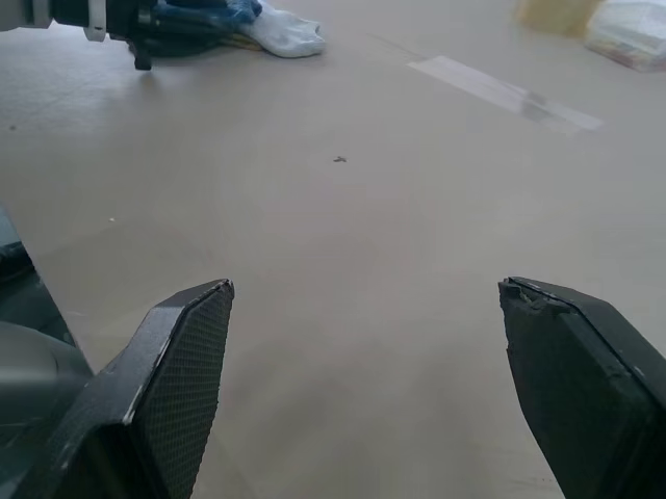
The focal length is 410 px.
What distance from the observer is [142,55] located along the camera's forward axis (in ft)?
1.112

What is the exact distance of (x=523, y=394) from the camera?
8.5 centimetres

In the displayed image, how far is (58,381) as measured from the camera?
38.0cm

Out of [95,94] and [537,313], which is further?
[95,94]

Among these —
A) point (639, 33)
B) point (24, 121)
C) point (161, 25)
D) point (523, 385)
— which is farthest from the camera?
point (639, 33)

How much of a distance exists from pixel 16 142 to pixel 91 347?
0.592 feet

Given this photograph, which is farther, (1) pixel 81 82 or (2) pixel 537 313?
(1) pixel 81 82

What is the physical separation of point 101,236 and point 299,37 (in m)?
0.292

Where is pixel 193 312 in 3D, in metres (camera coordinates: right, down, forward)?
(-0.025, 0.012, 0.076)

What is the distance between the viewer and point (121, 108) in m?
0.297

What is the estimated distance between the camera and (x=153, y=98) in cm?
31.3

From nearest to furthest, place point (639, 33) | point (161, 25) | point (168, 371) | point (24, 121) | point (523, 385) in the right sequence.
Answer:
point (168, 371)
point (523, 385)
point (24, 121)
point (161, 25)
point (639, 33)

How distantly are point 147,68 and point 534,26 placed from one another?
50.4 centimetres

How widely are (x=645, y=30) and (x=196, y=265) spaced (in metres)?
0.597

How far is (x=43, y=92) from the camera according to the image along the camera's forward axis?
1.010 feet

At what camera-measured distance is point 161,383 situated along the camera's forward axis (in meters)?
0.062

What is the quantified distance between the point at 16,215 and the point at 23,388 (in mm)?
225

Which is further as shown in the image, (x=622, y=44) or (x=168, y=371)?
(x=622, y=44)

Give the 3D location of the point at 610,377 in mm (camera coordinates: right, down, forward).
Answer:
(42, 19, 60)

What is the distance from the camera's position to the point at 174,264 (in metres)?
0.189

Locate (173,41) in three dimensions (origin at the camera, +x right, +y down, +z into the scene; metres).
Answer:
(-0.139, -0.189, 0.364)

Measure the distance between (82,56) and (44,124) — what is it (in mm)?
123

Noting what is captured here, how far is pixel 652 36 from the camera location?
473mm
